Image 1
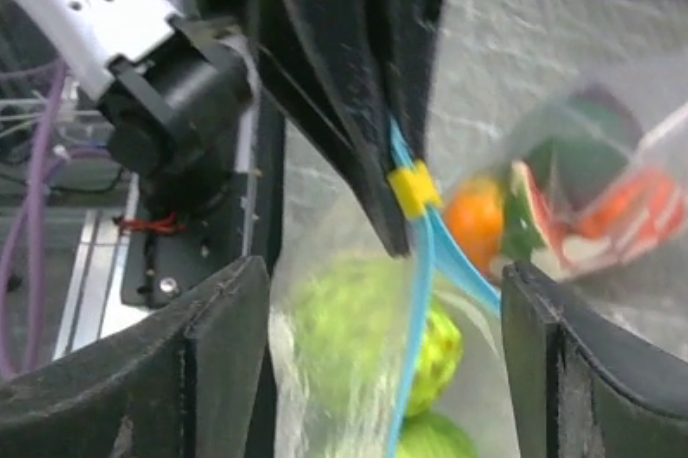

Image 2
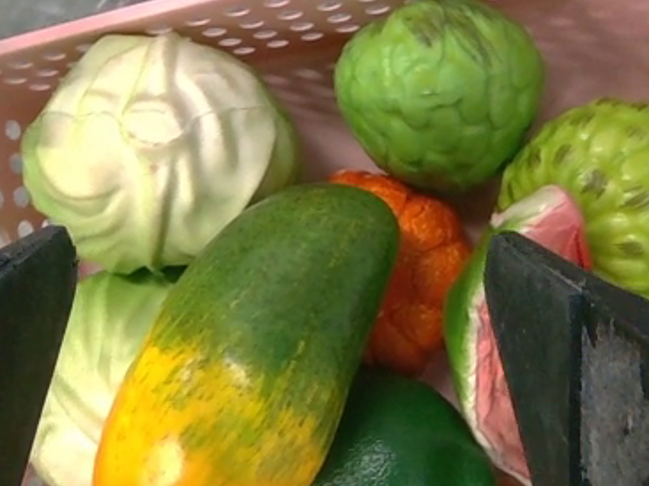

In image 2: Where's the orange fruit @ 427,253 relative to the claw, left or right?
I'm going with right.
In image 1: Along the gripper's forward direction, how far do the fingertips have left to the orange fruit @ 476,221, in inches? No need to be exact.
7 inches along the approach axis.
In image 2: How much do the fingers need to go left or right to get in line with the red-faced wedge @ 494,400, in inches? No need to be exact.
Something like 2 inches to the right.
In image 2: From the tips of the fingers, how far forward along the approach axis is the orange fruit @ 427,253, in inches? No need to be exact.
About 2 inches.
